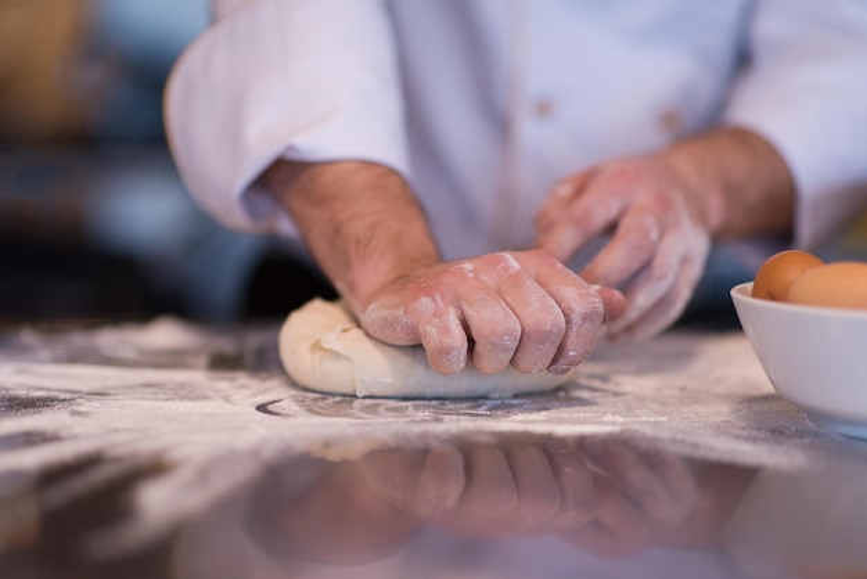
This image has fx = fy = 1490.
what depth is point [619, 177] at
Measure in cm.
90.8 centimeters.
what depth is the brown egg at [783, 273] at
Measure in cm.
74.1 centimeters.
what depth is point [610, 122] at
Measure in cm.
109.2 centimeters.
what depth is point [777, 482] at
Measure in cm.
67.8 centimeters.
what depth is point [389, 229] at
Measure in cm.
85.7 centimeters.
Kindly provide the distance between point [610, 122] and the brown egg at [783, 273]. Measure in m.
0.372 meters.
